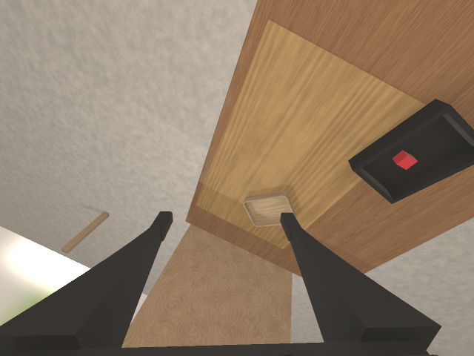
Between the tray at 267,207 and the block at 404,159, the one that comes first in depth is the block.
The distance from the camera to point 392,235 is 46.5 cm.
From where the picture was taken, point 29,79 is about 158.9 cm away.
